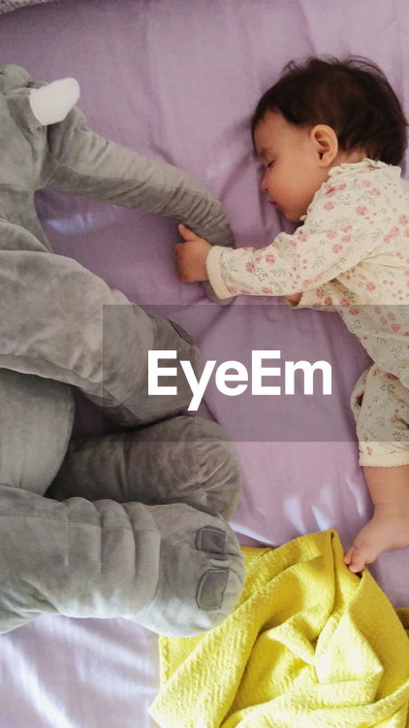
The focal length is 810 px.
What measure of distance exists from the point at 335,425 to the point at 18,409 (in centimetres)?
46

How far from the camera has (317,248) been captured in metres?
1.01

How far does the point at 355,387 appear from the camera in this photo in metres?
1.09

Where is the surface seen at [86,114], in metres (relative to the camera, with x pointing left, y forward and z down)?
(0.16, 1.12, -0.34)

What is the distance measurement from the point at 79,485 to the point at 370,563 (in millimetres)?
391

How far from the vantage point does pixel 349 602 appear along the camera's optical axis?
95 cm

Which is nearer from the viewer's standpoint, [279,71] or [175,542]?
[175,542]

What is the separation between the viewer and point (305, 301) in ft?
3.53

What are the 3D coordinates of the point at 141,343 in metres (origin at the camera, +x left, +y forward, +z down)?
(0.07, 0.90, -0.02)

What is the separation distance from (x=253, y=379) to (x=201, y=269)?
16cm

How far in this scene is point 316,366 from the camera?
109 centimetres

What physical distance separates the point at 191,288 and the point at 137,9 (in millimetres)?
407

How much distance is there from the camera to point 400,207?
3.34ft

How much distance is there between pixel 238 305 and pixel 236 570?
15.6 inches

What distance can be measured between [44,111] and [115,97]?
0.98 feet

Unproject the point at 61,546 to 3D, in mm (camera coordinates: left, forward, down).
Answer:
(132, 745, 167)

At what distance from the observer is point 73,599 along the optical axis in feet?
2.45

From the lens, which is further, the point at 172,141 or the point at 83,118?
the point at 172,141

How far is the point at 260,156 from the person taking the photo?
1.13 metres

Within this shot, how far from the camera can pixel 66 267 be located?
81 centimetres

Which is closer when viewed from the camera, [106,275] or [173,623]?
[173,623]
